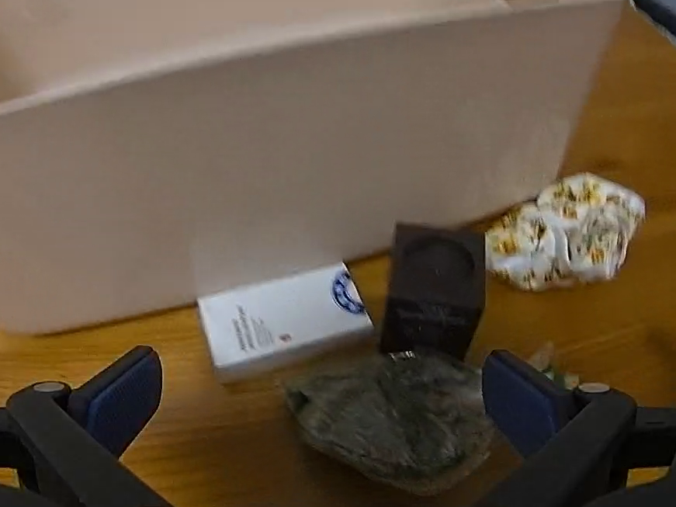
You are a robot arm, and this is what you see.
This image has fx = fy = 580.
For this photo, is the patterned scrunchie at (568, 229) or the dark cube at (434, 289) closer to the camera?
The dark cube
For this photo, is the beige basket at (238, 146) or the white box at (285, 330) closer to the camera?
The beige basket
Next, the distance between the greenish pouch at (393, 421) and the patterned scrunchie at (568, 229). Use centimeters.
Roughly 11.4 centimeters
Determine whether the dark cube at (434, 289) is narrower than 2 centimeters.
No
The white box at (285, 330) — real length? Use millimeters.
Roughly 59 millimeters
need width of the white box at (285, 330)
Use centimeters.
Roughly 3.2 centimeters
